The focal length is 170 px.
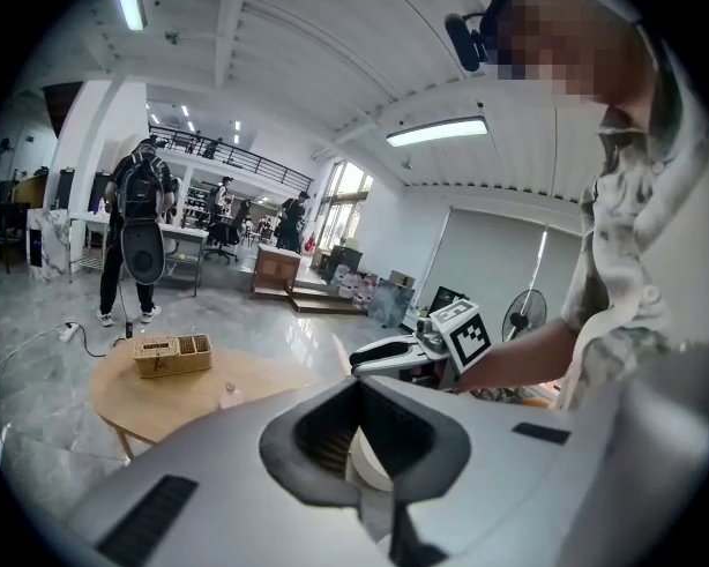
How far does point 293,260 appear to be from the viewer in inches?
101.44

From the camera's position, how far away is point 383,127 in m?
2.01

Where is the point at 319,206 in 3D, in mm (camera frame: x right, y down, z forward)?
(-1474, -3253, 6946)

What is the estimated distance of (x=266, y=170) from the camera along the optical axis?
651.5cm

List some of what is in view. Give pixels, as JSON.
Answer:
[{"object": "oval wooden table", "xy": [136, 395]}]

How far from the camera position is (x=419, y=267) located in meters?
3.36

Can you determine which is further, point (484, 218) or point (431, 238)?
point (431, 238)

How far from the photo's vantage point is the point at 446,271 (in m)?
3.03

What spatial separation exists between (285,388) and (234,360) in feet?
0.92

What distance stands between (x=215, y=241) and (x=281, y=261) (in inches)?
60.73

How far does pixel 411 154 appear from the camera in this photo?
2.43 m

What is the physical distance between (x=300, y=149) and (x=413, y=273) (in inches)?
309.26

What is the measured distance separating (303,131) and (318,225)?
4.70 meters

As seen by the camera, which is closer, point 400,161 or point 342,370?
point 342,370

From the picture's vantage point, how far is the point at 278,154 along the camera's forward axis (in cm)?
650.0

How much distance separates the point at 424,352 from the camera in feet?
0.71

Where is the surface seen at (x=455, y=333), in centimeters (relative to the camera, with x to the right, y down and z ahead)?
(12.5, 6.1, 19.3)

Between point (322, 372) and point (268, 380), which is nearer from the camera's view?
point (268, 380)
